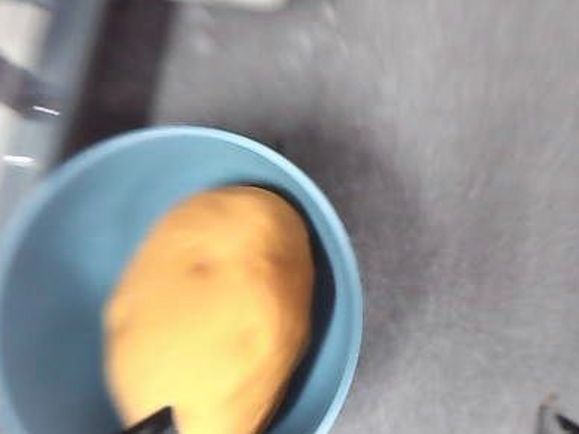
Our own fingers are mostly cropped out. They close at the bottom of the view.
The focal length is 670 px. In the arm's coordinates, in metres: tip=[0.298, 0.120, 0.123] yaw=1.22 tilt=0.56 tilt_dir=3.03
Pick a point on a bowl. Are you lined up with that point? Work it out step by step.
Bowl: pixel (49, 281)
Going straight down, the gripper lands at: (402, 416)
Gap right in the picture ≈ -0.119 m
Gap up in the picture ≈ 0.046 m
Picture right, in the arm's axes = (cos(yaw), sin(yaw)) = (cos(1.22), sin(1.22)) = (0.344, 0.939)
Picture up, in the arm's axes = (-sin(yaw), cos(yaw)) = (-0.939, 0.344)
Move = gap right × picture right + gap up × picture up = -0.119 × (0.344, 0.939) + 0.046 × (-0.939, 0.344) = (-0.084, -0.096) m
Target = tip + move = (0.298, 0.120) + (-0.084, -0.096) = (0.214, 0.024) m
Length of the move = √((-0.084)² + (-0.096)²) = 0.128 m
Lined up (within 0.02 m)? 0.128 ≥ 0.02, so no
